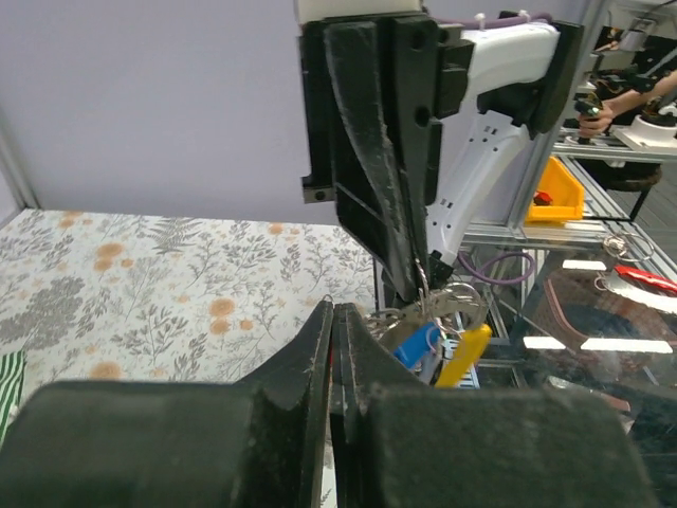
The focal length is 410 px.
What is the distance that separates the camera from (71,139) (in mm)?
789

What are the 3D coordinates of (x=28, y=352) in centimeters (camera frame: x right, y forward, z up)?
(-42.9, 55.7, -12.8)

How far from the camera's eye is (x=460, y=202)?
0.530 metres

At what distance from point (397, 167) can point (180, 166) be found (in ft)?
2.423

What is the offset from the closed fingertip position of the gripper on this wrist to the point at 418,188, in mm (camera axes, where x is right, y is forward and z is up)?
(38, 33, 50)

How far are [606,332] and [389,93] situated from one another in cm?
64.4

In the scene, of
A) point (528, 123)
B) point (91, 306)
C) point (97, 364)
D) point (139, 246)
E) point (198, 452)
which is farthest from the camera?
point (139, 246)

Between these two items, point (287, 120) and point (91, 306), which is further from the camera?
point (287, 120)

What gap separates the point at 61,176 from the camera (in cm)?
83.7

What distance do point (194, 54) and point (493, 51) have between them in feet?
1.732

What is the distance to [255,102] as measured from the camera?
74.1 cm

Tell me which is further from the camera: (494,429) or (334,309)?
(334,309)

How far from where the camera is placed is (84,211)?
2.893 feet

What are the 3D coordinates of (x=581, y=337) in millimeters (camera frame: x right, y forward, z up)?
(377, 639, -122)

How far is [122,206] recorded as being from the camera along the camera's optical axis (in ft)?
2.886

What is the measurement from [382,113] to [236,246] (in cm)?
62.3

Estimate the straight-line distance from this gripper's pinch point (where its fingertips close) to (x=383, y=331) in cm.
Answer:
3.5

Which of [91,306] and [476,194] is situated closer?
[476,194]

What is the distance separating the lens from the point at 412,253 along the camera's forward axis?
0.179 meters

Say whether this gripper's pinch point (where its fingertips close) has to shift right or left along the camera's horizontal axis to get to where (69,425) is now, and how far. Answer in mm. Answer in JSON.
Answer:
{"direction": "left", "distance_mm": 17}

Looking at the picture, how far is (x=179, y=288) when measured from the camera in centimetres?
67.3

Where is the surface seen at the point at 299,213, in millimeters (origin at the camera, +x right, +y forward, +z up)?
(-88, 881, 99)

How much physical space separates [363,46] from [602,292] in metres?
0.729

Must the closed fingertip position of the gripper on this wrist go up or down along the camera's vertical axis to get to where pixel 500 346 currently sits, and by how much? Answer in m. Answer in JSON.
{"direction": "down", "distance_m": 0.112}

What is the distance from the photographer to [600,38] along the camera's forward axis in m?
0.844

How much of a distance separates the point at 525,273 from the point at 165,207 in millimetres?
740

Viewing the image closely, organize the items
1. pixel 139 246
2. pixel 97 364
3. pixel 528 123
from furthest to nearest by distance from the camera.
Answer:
pixel 139 246 → pixel 97 364 → pixel 528 123
